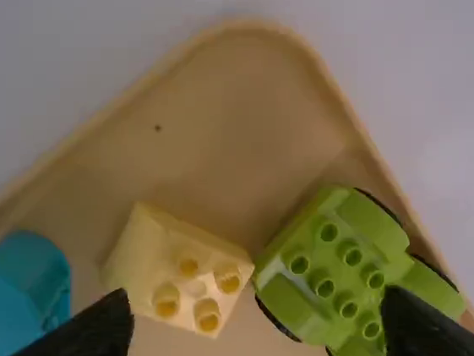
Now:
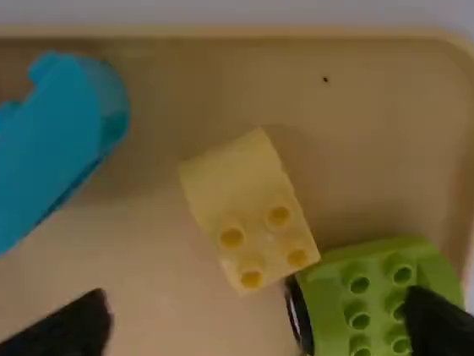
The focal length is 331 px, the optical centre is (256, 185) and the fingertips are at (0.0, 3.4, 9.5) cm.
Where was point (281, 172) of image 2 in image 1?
[168, 233]
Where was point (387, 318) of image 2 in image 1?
[346, 268]
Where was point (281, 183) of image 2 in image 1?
[174, 241]
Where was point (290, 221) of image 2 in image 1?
[201, 263]
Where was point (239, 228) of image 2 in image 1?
[162, 300]
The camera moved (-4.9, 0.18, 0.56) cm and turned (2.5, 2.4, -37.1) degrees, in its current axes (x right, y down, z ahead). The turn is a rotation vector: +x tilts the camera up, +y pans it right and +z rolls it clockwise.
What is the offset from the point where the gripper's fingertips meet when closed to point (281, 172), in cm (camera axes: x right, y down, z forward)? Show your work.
In image 1: (168, 233)
Lens distortion: small
With the camera's turn undone = (168, 233) rotated by (-2.5, -2.4, 37.1) degrees = (138, 179)
Disparity in x = 138 − 281 = -143 px
Pixels from centre = 138 − 256 = -118 px
Depth = (focal length × move right − pixels from centre × move ahead) ÷ disparity = (331 × (-4.9) − (-118) × 0.56) ÷ (-143) = (-1621.9 − (-66.08)) ÷ (-143) = -1555.82 ÷ (-143) = 10.9 cm
Right of the camera = (x − centre x) × depth ÷ focal length = (281 − 256) × 10.9 ÷ 331 = 0.8 cm
Down from the camera = (y − centre y) × depth ÷ focal length = (172 − 185) × 10.9 ÷ 331 = -0.4 cm
From the fingertips = (right, down, depth) − fingertips = (0.8, -0.4, 10.9) − (0.0, 3.4, 9.5) = (0.8, -3.8, 1.4) cm
Would closing now pinch that exact spot? no
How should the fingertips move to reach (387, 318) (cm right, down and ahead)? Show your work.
In image 1: (346, 268)
Lens distortion: small
With the camera's turn undone = (346, 268) rotated by (-2.5, -2.4, 37.1) degrees = (260, 316)
Disparity in x = 260 − 387 = -127 px
Pixels from centre = 260 − 256 = 4 px
Depth = (focal length × move right − pixels from centre × move ahead) ÷ disparity = (331 × (-4.9) − 4 × 0.56) ÷ (-127) = (-1621.9 − 2.24) ÷ (-127) = -1624.14 ÷ (-127) = 12.8 cm
Right of the camera = (x − centre x) × depth ÷ focal length = (387 − 256) × 12.8 ÷ 331 = 5.1 cm
Down from the camera = (y − centre y) × depth ÷ focal length = (318 − 185) × 12.8 ÷ 331 = 5.1 cm
From the fingertips = (right, down, depth) − fingertips = (5.1, 5.1, 12.8) − (0.0, 3.4, 9.5) = (5.1, 1.7, 3.3) cm
Would closing now pinch that exact spot? no
